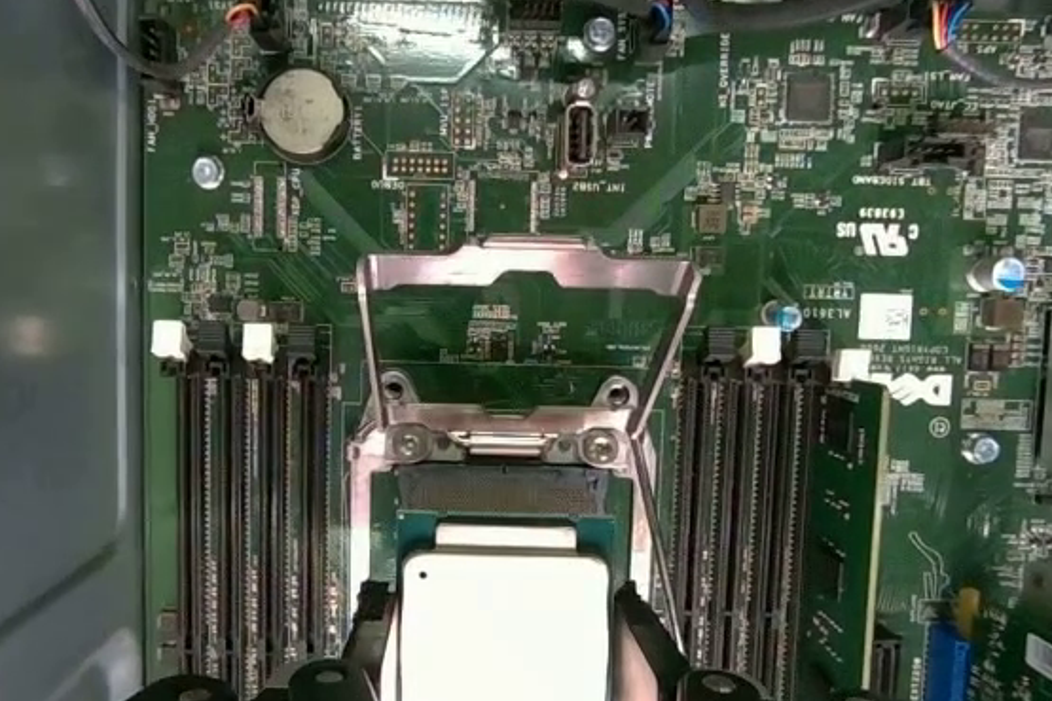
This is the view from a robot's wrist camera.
So how far away from us is the chip at pixel column 810, row 89 in this picture? A rough figure will do.
About 0.18 meters
Depth to the green board at pixel column 747, row 171, please. A rough figure will do.
About 0.18 meters
Measure the width of the chip at pixel column 810, row 89 from the image. A rough figure will do.
About 0.01 meters
